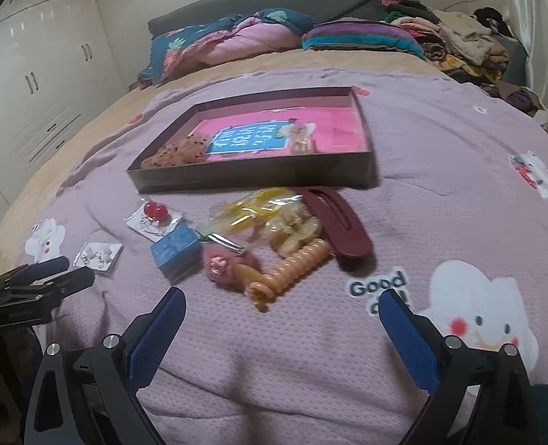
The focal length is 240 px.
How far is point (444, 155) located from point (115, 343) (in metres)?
0.34

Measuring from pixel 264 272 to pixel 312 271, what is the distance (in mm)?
36

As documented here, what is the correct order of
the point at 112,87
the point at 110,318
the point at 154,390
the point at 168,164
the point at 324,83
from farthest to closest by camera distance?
the point at 112,87
the point at 324,83
the point at 168,164
the point at 110,318
the point at 154,390

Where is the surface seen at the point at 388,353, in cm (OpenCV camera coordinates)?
(7.4, 8.5, 12.5)

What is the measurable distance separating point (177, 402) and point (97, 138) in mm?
911

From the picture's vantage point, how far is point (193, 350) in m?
0.15

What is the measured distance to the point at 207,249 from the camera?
0.18 meters

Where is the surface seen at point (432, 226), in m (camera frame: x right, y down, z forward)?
(0.136, 0.003, 0.174)

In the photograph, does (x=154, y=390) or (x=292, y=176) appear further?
(x=292, y=176)

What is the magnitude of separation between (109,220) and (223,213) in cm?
17.8

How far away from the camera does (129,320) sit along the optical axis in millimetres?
165

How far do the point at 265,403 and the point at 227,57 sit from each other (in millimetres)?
1424

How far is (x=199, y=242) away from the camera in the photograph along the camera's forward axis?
19.2cm

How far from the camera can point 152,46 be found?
3.436ft

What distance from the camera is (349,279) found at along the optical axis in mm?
166

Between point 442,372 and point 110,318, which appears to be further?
point 110,318

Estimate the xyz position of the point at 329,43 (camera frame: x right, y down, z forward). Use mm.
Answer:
(262, -870, 900)

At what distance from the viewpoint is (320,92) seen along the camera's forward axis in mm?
362

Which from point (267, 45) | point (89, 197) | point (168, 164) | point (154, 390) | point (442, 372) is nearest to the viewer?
point (442, 372)

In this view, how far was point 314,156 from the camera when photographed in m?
0.21

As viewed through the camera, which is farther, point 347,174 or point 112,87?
point 112,87

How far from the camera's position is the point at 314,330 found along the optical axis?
0.15 m

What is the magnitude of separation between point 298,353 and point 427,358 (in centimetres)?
9.3
